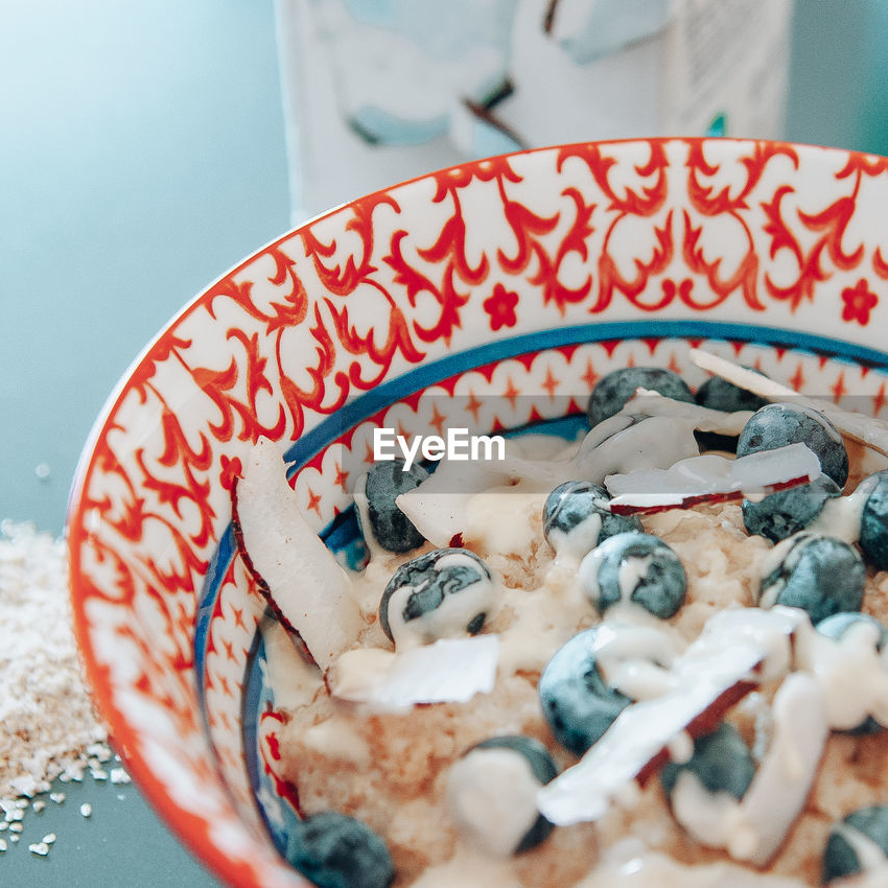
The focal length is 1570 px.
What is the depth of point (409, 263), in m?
0.227
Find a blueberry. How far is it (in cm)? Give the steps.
Position in the image: (577, 695)
Edge pixels: (575, 636), (583, 753)
Span in pixels = sqrt((583 - 575)**2 + (753 - 636)**2) = 117 px
Actual span ~ 1.3 cm
Depth = focal length * actual span / span in pixels = 1570 * 1.3 / 117 = 17.4 cm
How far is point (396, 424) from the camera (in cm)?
23.1
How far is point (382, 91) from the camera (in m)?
0.260
